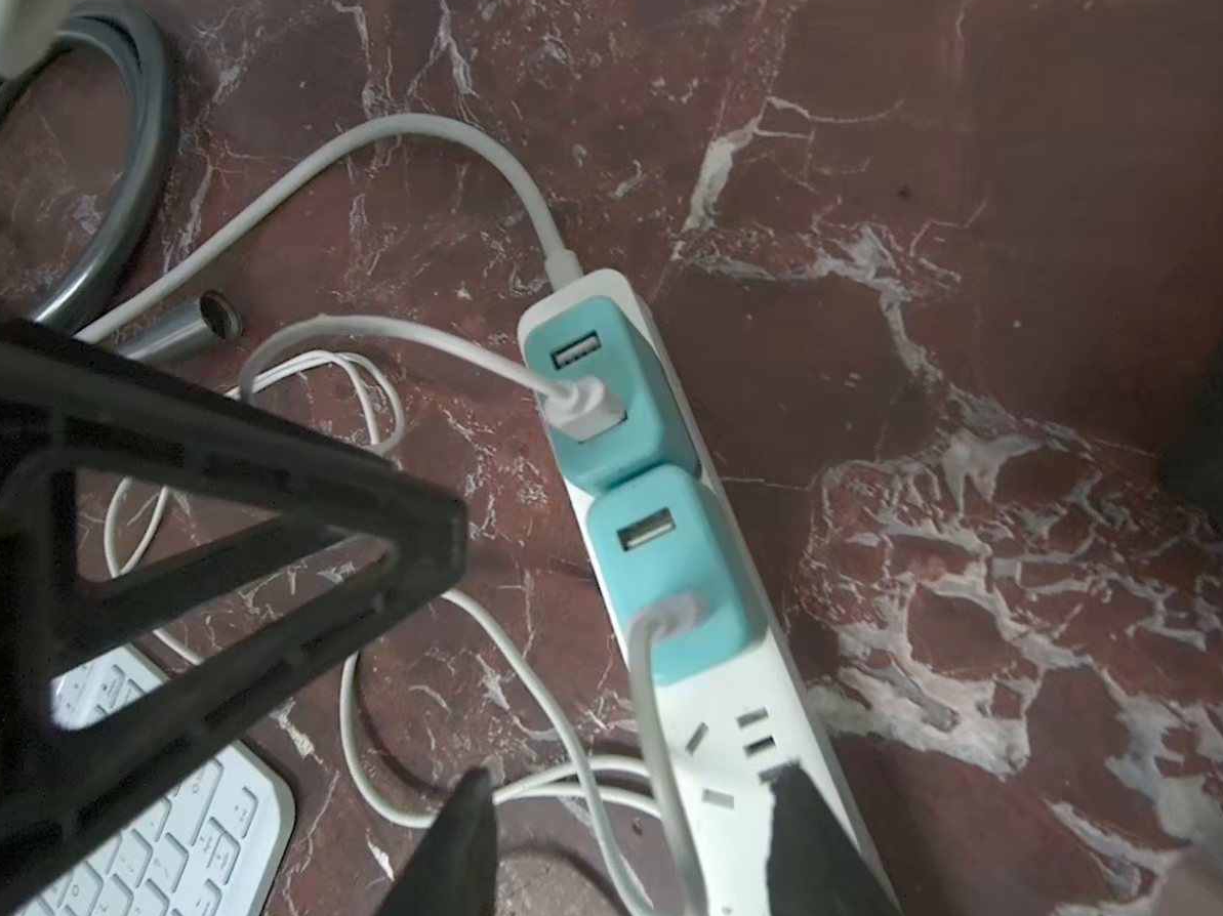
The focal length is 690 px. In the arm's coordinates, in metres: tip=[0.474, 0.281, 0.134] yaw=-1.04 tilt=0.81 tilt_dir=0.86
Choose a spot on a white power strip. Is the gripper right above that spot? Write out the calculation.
White power strip: at (742, 727)
Going straight down, the gripper lands at: (742, 725)
Gap right in the image ≈ 0.000 m
Gap up in the image ≈ 0.000 m
Image right, in the arm's axes = (cos(yaw), sin(yaw)) = (cos(-1.04), sin(-1.04)) = (0.506, -0.862)
Image up, in the arm's axes = (-sin(yaw), cos(yaw)) = (0.862, 0.506)
Move = gap right × image right + gap up × image up = 0.000 × (0.506, -0.862) + 0.000 × (0.862, 0.506) = (0.000, 0.000) m
Goal = tip + move = (0.474, 0.281) + (0.000, 0.000) = (0.474, 0.281) m
Distance to move = √(0.000² + 0.000²) = 0.000 m
Lined up (within 0.02 m)? 0.000 < 0.02, so yes
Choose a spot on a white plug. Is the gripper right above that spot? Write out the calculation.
White plug: at (578, 407)
Going straight down, the gripper lands at: (742, 725)
Gap right in the image ≈ -0.023 m
Gap up in the image ≈ 0.065 m
Image right, in the arm's axes = (cos(yaw), sin(yaw)) = (cos(-1.04), sin(-1.04)) = (0.506, -0.862)
Image up, in the arm's axes = (-sin(yaw), cos(yaw)) = (0.862, 0.506)
Move = gap right × image right + gap up × image up = -0.023 × (0.506, -0.862) + 0.065 × (0.862, 0.506) = (0.044, 0.053) m
Goal = tip + move = (0.474, 0.281) + (0.044, 0.053) = (0.518, 0.334) m
Distance to move = √(0.044² + 0.053²) = 0.069 m
Lined up (within 0.02 m)? 0.069 ≥ 0.02, so no
